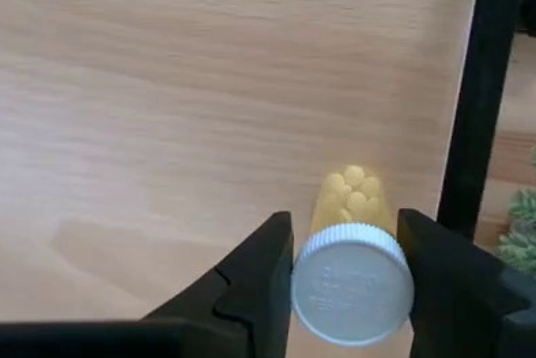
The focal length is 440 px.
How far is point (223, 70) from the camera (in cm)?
15.4
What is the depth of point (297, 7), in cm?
15.0
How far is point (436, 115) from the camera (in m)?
0.149
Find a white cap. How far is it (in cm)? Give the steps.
Position in the image: (351, 283)
Edges: (352, 223), (352, 345)
Size in the image = 345 - 223 = 122 px
Actual size ~ 2.5 cm
Distance from the camera = focal length * actual size / size in the image = 440 * 2.5 / 122 = 9.0 cm
